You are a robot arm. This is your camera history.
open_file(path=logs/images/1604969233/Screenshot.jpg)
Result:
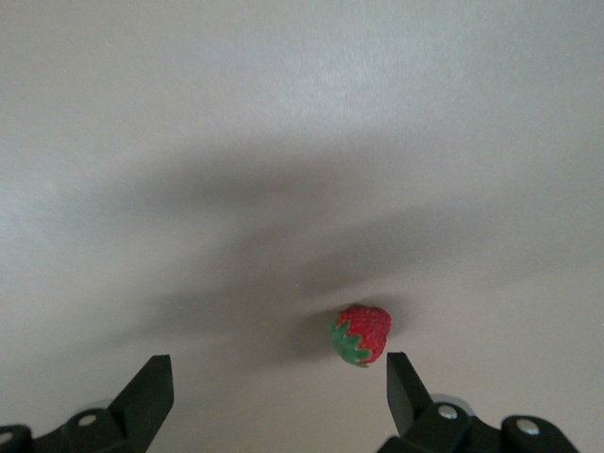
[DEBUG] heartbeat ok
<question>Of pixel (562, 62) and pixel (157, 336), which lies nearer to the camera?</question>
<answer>pixel (562, 62)</answer>
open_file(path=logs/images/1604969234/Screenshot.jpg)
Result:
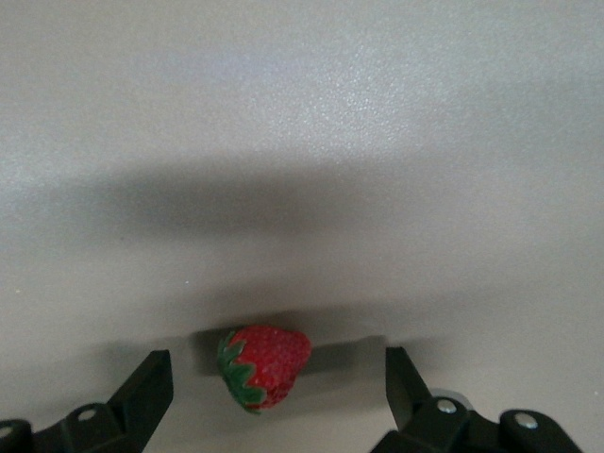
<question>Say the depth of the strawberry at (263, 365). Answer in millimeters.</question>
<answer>about 132mm</answer>
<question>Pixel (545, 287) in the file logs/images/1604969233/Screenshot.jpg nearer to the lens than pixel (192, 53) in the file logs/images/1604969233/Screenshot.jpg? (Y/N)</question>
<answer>N</answer>
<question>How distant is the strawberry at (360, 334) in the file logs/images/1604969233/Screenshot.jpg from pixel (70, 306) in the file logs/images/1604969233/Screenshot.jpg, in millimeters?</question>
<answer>about 173mm</answer>
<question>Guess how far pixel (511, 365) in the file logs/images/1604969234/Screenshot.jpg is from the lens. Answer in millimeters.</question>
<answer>about 157mm</answer>
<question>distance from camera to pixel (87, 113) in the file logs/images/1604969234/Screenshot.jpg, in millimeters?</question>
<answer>about 135mm</answer>
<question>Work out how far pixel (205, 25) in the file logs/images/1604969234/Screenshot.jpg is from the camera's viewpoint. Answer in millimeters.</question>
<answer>about 130mm</answer>
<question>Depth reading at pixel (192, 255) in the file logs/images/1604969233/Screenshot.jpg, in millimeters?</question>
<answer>about 208mm</answer>
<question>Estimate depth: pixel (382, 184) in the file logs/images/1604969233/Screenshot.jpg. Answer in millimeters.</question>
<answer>about 197mm</answer>
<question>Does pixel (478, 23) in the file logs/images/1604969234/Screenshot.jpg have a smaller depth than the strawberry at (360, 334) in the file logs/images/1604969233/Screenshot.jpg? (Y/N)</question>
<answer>Y</answer>
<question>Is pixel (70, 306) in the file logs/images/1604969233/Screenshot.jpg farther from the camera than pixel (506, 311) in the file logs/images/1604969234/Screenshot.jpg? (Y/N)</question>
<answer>Y</answer>
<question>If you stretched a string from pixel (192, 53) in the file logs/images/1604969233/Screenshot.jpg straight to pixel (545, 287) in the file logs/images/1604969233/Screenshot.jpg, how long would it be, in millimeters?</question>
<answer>about 233mm</answer>
